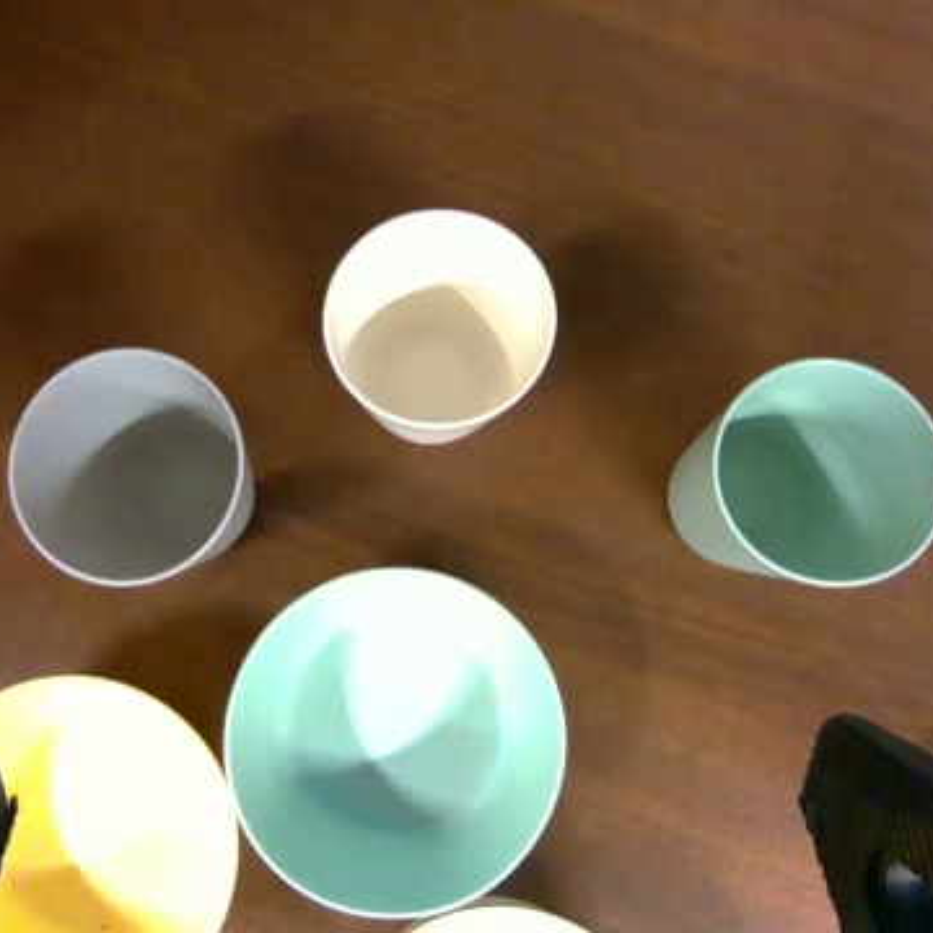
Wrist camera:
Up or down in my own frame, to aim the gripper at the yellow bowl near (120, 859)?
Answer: Down.
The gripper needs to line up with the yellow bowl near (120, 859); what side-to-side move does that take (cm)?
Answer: 11.6 cm left.
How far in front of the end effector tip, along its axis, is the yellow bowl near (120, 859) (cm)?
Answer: 15.8 cm.
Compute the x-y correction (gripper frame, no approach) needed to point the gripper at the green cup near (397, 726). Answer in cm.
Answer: 0.6 cm left and 17.1 cm down.
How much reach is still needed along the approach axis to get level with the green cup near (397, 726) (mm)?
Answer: 189 mm.
